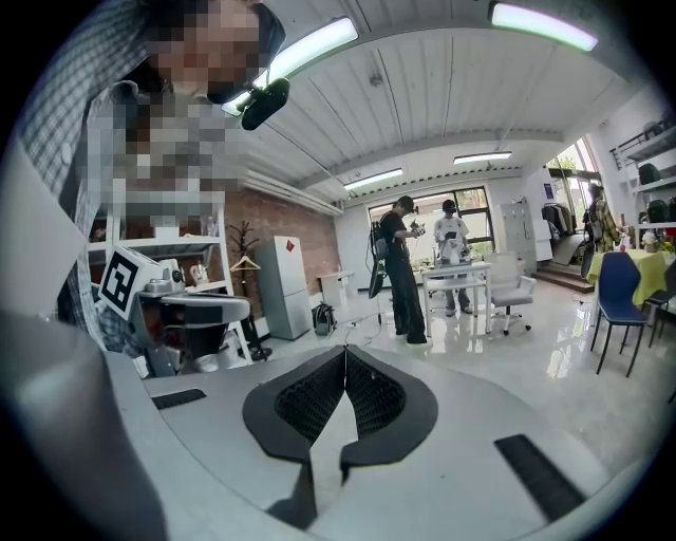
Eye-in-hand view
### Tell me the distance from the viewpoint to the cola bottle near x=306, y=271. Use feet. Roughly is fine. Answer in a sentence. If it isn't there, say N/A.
N/A

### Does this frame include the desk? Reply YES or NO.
YES.

